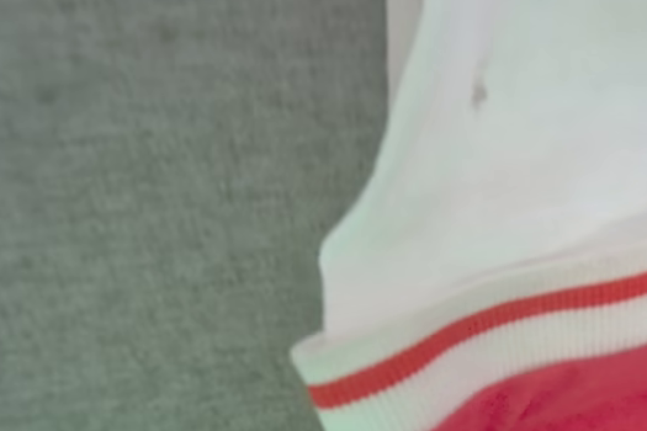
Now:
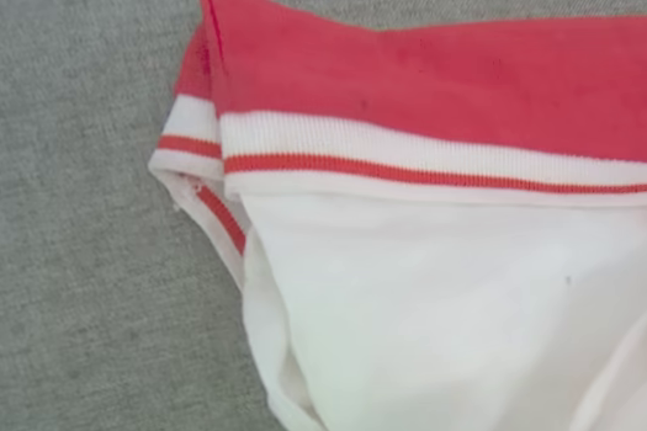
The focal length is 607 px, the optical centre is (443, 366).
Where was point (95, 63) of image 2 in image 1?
out of view
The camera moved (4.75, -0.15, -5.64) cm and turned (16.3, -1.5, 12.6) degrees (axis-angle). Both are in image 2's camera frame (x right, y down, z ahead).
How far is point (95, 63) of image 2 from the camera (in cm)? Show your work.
In image 1: out of view, so can't triangulate
Estimated depth ≈ 15.5 cm
